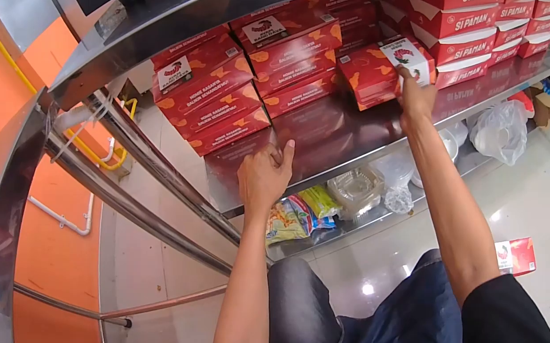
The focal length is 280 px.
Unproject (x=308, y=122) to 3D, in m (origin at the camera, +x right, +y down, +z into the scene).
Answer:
(0.077, -0.112, 0.619)

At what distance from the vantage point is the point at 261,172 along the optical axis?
445mm

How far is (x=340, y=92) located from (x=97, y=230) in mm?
1188

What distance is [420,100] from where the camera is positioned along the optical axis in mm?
379

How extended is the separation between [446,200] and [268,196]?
0.271 meters

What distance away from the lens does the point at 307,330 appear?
500 mm

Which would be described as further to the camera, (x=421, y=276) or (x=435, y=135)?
(x=421, y=276)

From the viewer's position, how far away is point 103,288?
94.3 centimetres

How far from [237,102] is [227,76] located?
69 mm

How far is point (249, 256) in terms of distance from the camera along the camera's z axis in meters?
0.390

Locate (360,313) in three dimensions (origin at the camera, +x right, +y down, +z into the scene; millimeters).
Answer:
(276, 482, 799)

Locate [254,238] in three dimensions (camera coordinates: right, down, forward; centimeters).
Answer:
(-3.2, 10.3, 41.4)

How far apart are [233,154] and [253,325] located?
37.3 centimetres

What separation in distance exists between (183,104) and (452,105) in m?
0.587

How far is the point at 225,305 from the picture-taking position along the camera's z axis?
33.9 centimetres

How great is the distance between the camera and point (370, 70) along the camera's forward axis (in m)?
0.463

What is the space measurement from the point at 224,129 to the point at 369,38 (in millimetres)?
434

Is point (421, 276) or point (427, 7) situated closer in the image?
point (427, 7)

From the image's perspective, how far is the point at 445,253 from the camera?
0.316m

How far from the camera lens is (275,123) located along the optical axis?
0.598 metres
